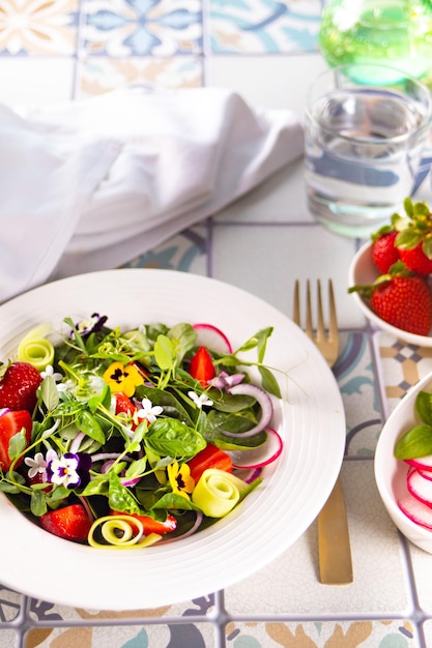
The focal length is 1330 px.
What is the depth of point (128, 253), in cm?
95.5
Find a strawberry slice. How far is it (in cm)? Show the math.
Pixel: (152, 523)
Opposite edges: (111, 513), (175, 527)
Apparent size = sqrt((175 - 111)^2 + (527 - 513)^2) = 66 px
Real size ≈ 3.7 cm
Distance from the camera = focal length * real size / apparent size = 1330 * 3.7 / 66 = 74.6 cm
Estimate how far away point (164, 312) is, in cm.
86.6
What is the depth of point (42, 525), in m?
0.75
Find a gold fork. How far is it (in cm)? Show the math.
Pixel: (336, 499)
Opposite edges: (317, 282), (338, 584)
Apparent size = sqrt((338 - 317)^2 + (584 - 282)^2) = 303 px
Real size ≈ 17.5 cm
Distance from the camera = focal length * real size / apparent size = 1330 * 17.5 / 303 = 76.8 cm
